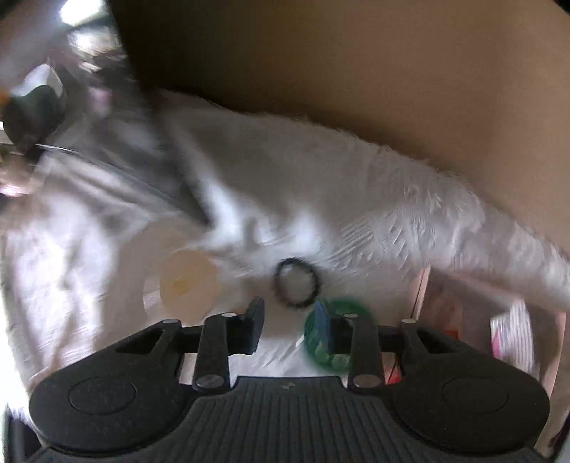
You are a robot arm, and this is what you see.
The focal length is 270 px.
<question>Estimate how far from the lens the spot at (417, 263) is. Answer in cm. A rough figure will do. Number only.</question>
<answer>23</answer>
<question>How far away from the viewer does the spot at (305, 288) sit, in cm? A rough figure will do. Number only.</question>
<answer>29</answer>
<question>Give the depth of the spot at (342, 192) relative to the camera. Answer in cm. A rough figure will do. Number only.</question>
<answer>23</answer>
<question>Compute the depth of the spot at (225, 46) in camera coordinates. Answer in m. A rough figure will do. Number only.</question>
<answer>0.18</answer>
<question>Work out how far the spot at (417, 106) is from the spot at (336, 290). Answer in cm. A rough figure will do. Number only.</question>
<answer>20</answer>
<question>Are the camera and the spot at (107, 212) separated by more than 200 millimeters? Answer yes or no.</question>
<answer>Yes</answer>
